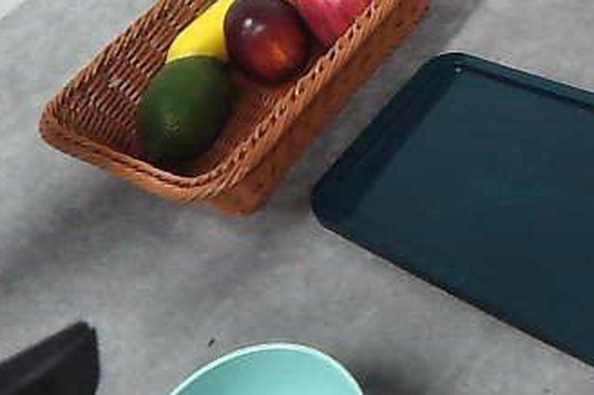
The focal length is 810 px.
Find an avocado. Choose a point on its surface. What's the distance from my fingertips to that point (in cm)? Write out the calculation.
Where the fingertips would meet: at (403, 345), depth ≈ 12.3 cm
Avocado: at (187, 111), depth ≈ 54.1 cm
Forward = object depth - fingertip depth = 54.1 - 12.3 = 41.8 cm
Right of the fingertips ≈ -14.0 cm
Down from the fingertips ≈ -5.5 cm
Distance = √(forward² + right² + down²) = √(41.8² + (-14.0)² + (-5.5)²) = 44.4 cm
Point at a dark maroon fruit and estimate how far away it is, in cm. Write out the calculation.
Location: (267, 35)
Edge pixels: (230, 61), (299, 15)
Span in the image = √((299 - 230)² + (61 - 15)²) = 83 px
Real span ≈ 6.0 cm
Distance = focal length × real span / span in the image = 810 × 6.0 / 83 = 58.6 cm
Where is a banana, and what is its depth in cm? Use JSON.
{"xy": [203, 35], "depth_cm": 60.1}
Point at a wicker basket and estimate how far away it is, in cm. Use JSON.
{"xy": [346, 89], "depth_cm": 57.0}
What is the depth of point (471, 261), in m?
0.46
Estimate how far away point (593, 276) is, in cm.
43.1
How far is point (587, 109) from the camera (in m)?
0.51
